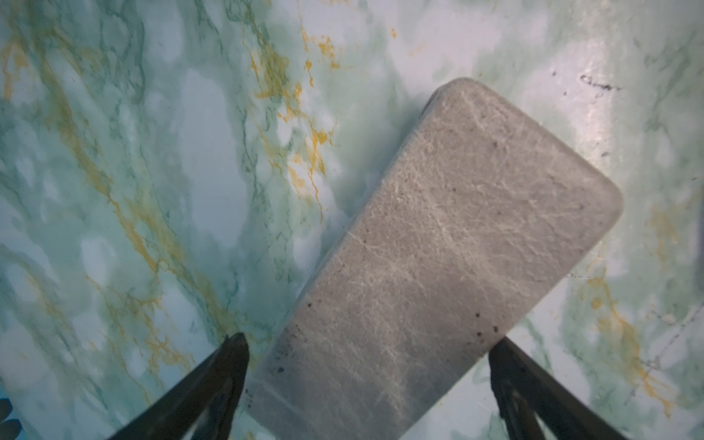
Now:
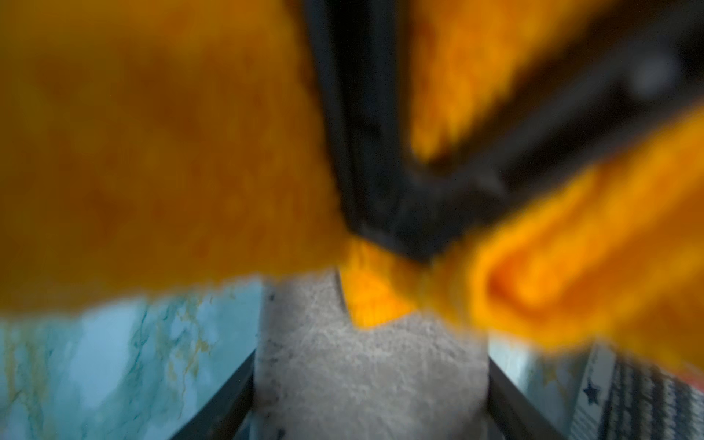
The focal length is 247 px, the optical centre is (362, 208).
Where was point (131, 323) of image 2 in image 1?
[236, 149]
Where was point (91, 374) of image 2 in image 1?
[219, 216]
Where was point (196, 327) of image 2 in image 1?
[307, 121]
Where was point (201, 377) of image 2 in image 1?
[332, 171]
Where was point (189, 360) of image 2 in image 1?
[313, 160]
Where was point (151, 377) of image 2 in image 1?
[280, 193]
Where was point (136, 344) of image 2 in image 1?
[251, 169]
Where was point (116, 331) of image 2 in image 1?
[225, 164]
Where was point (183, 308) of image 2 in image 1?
[285, 108]
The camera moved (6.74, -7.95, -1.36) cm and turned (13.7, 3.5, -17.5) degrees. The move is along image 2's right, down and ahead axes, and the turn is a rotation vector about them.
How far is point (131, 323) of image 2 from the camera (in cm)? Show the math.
In image 1: (236, 149)
Lens distortion: small
Without the rotation = (236, 149) rotated by (-13.7, -3.5, 17.5) degrees = (238, 171)
Parallax in y = 171 - 323 = -152 px
Pixels from centre = 171 - 208 = -37 px
Depth = (focal length * move down - pixels from centre * move ahead) / parallax = (247 * (-7.95) - (-37) * (-1.36)) / (-152) = (-1963.65 - 50.32) / (-152) = -2013.97 / (-152) = 13.2 cm
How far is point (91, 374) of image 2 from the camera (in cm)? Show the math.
In image 1: (219, 216)
Lens distortion: small, but non-square pixels can throw off triangulation
Estimated depth: about 14.2 cm
